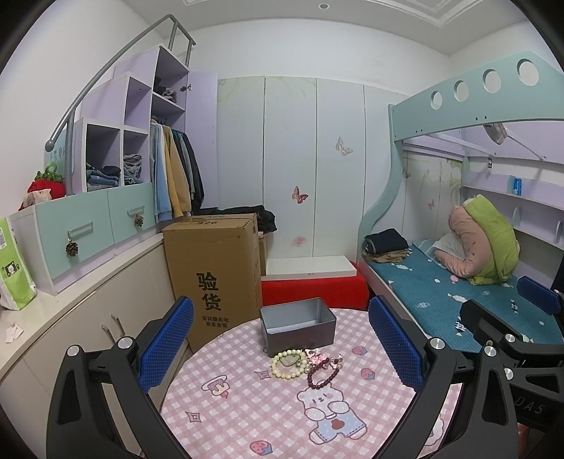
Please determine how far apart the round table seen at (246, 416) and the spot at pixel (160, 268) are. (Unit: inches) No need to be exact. about 36 inches
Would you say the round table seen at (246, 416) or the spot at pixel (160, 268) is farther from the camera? the spot at pixel (160, 268)
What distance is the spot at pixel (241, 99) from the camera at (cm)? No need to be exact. about 145 centimetres
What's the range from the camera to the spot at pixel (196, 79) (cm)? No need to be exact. about 129 centimetres
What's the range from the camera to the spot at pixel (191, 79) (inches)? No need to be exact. about 51 inches
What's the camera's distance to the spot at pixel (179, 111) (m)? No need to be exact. about 1.34 metres
